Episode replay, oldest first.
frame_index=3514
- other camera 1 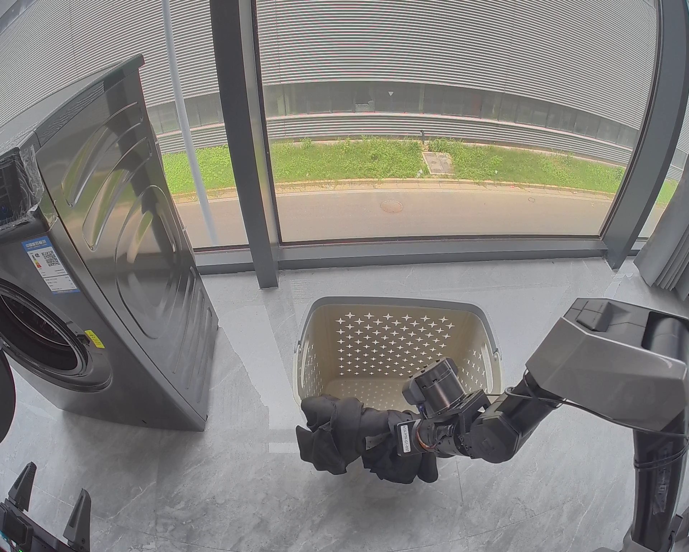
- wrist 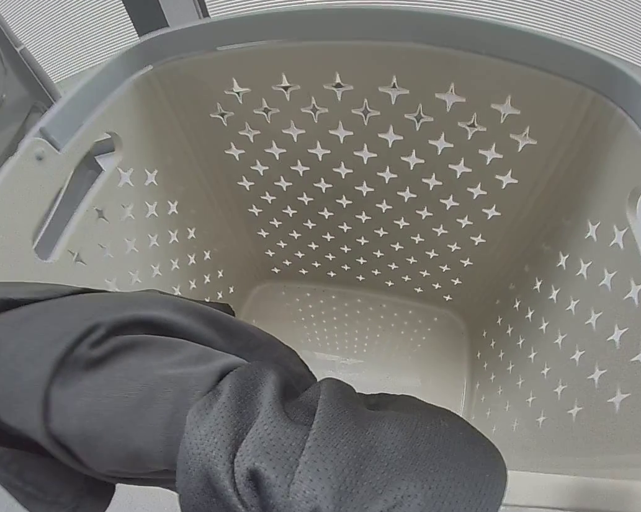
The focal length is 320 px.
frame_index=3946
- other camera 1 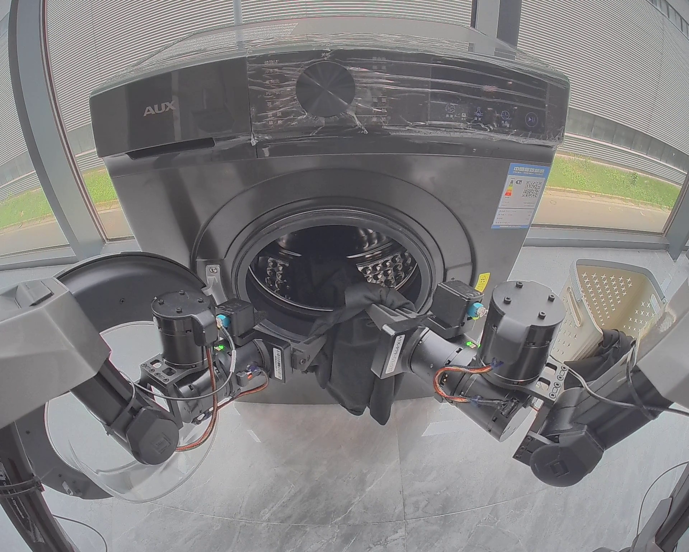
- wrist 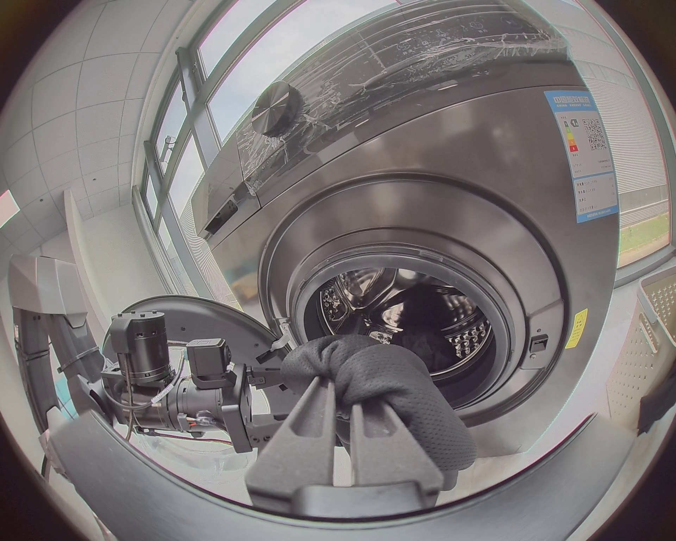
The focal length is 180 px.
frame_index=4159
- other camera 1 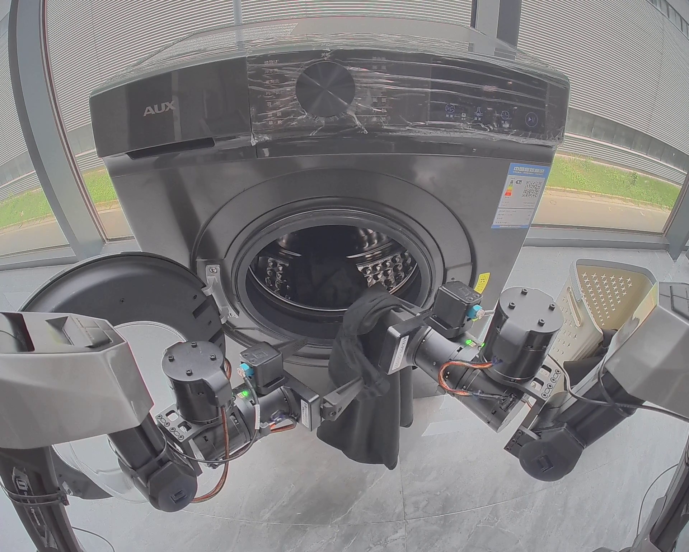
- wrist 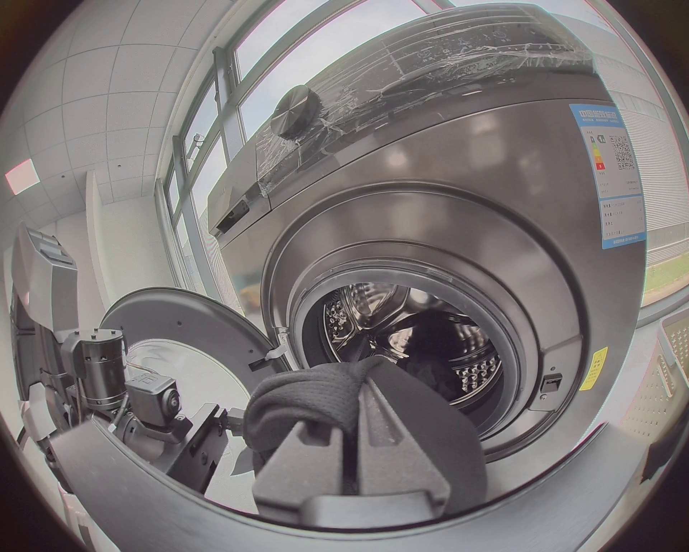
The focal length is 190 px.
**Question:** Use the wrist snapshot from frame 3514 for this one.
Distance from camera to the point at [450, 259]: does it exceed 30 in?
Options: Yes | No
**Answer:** No

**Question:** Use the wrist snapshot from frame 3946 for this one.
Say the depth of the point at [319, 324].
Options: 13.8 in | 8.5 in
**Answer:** 13.8 in

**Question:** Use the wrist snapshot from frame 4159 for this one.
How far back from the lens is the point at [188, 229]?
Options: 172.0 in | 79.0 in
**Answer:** 79.0 in

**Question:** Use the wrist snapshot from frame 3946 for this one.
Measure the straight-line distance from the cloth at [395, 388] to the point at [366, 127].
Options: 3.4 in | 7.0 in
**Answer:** 7.0 in

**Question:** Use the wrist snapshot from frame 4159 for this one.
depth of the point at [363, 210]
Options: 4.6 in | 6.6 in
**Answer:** 6.6 in

